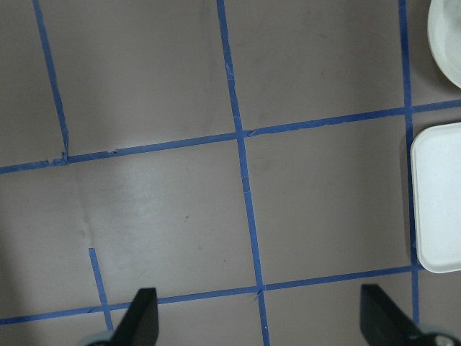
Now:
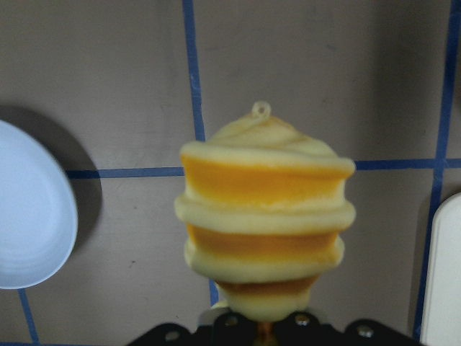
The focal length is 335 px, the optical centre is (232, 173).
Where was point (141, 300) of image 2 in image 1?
[196, 250]
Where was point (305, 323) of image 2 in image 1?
on the gripper
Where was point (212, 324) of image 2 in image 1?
on the gripper
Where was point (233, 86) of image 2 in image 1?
[257, 69]
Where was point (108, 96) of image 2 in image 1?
[166, 85]
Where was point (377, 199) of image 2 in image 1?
[369, 142]
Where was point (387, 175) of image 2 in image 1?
[373, 123]
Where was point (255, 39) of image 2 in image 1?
[270, 35]
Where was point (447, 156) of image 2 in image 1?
[412, 104]
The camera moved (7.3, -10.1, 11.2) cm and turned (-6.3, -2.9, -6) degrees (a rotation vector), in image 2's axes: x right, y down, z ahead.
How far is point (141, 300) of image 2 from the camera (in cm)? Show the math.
In image 1: (196, 250)
Lens distortion: small
With the camera's turn undone = (196, 250) rotated by (6.3, 2.9, 6) degrees = (208, 209)
Parallax in y = 209 - 300 = -91 px
Pixels from centre = 209 - 173 = 36 px
Depth = (focal length × move down - pixels from centre × move ahead) / parallax = (335 × (-10.1) - 36 × 11.2) / (-91) = (-3383.5 - 403.2) / (-91) = -3786.7 / (-91) = 41.6 cm
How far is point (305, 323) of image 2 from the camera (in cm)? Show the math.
In image 1: it moves with the camera, so can't triangulate
Depth ≈ 11.1 cm
